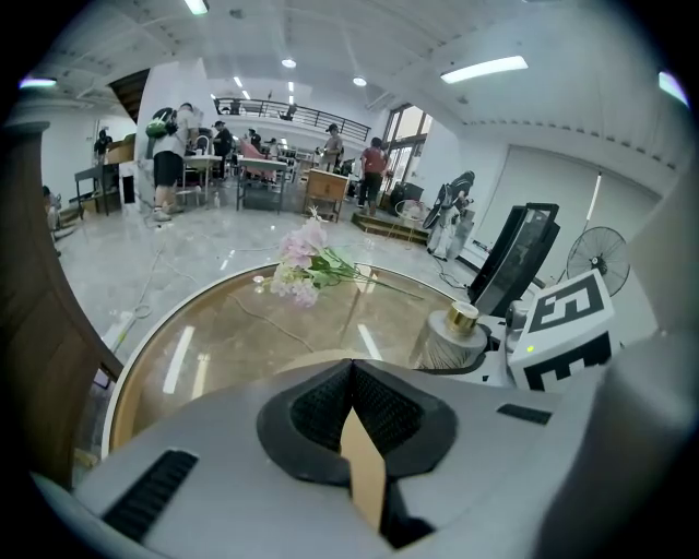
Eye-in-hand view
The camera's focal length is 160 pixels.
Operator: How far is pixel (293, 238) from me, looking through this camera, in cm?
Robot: 23.4
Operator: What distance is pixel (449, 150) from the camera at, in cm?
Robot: 291.0
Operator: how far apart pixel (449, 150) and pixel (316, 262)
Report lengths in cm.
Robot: 463.1
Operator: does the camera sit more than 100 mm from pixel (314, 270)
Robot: Yes
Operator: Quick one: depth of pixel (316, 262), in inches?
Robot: 9.4
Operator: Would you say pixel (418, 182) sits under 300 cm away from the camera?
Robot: No
